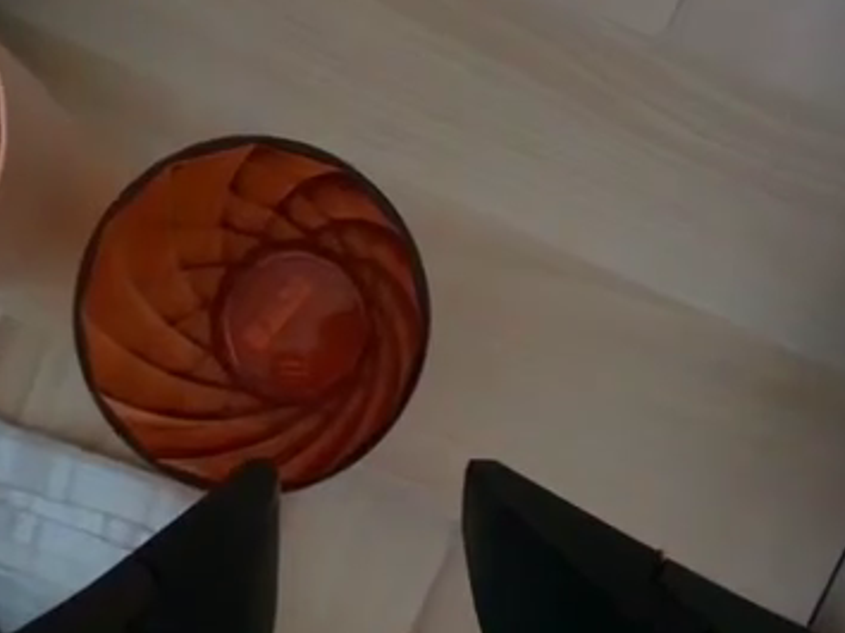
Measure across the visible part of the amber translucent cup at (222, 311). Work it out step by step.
Actual size ≈ 8.9 cm
Endpoints: (77, 307), (428, 317)
Size in pixels = √((428 - 77)² + (317 - 307)²) = 351 px
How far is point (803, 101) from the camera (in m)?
0.292
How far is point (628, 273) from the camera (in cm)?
29.9
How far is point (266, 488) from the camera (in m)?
0.095
